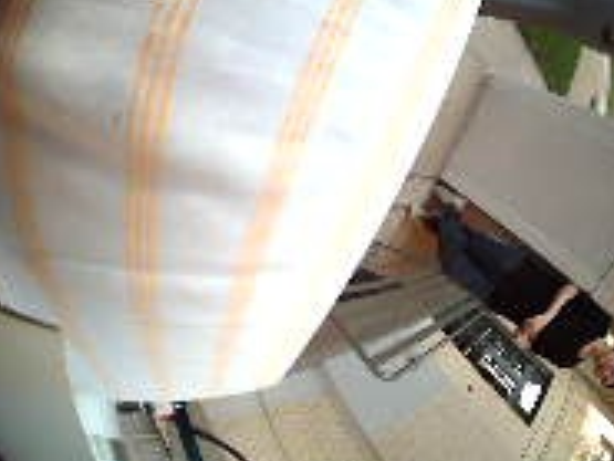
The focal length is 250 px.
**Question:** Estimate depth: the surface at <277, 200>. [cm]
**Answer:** 13.7 centimetres.

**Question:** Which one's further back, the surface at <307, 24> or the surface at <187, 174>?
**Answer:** The surface at <187, 174>.

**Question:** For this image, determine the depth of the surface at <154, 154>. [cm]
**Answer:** 9.4 centimetres.

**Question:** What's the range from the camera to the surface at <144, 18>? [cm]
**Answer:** 5.6 centimetres.

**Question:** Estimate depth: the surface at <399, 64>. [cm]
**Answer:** 10.7 centimetres.

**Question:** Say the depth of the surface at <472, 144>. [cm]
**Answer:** 128.4 centimetres.

